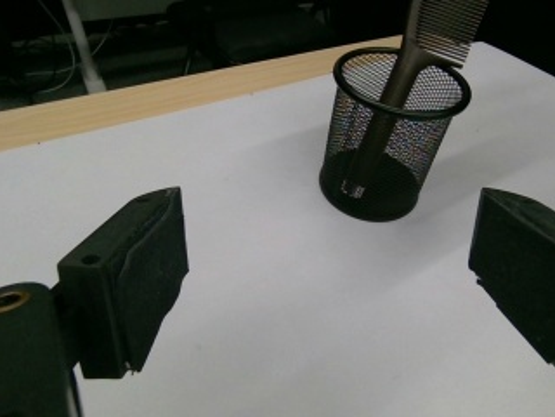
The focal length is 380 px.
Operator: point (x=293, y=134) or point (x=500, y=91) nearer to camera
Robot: point (x=293, y=134)
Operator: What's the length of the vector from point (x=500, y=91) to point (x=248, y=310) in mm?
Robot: 416
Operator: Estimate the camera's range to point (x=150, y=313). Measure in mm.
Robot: 82
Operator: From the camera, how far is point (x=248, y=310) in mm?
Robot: 231
